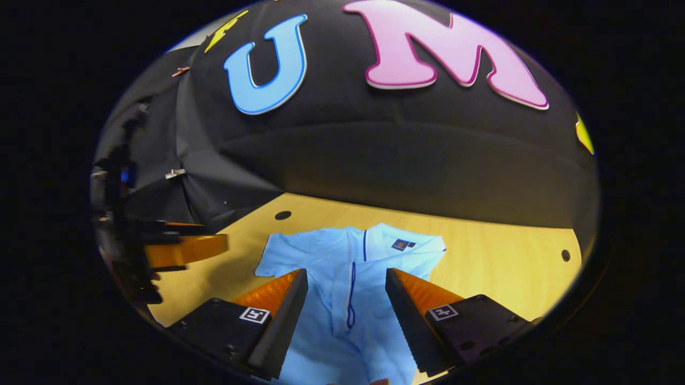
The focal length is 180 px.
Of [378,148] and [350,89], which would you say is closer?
[350,89]

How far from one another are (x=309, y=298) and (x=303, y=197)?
1.370 ft

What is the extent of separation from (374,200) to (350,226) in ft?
0.350

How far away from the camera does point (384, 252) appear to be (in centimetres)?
30.1

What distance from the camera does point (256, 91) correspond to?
30.0cm

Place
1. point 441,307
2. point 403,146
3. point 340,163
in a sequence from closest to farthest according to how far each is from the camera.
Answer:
point 441,307 < point 403,146 < point 340,163

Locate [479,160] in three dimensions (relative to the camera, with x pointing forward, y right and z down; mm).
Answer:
(243, 258, -79)

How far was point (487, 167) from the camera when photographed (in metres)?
0.242

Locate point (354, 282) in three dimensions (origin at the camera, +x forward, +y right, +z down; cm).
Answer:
(24.6, 1.7, 15.8)

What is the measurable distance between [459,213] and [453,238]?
0.085m

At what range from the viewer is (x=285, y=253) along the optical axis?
0.333 m

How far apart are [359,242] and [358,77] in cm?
36.9

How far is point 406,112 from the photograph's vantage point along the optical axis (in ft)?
0.829

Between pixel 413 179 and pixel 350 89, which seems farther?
pixel 413 179

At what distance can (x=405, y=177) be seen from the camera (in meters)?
0.351

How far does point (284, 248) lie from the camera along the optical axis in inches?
13.66

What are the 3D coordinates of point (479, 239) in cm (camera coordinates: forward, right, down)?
(27.0, 29.1, 10.4)

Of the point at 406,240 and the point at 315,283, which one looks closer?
the point at 315,283

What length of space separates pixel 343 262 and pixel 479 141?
1.179 ft

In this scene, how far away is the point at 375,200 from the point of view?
44.7 centimetres

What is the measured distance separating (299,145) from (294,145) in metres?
0.015

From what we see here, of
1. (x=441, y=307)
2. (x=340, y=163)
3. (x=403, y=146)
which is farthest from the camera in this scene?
(x=340, y=163)

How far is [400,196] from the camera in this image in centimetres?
39.6
